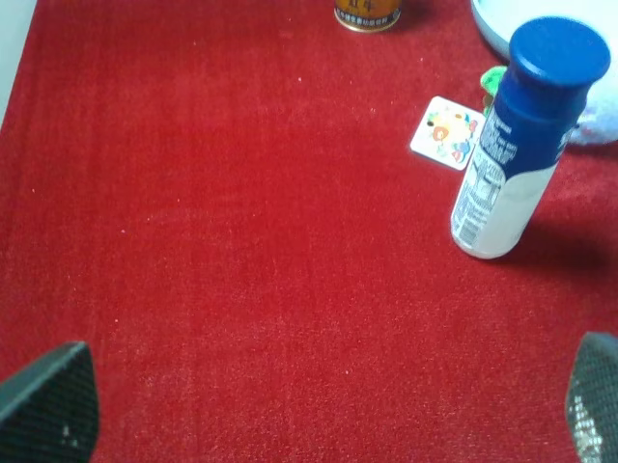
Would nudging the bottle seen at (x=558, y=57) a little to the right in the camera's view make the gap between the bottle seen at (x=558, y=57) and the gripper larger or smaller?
larger
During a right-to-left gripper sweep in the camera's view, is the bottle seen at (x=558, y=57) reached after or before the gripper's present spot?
before
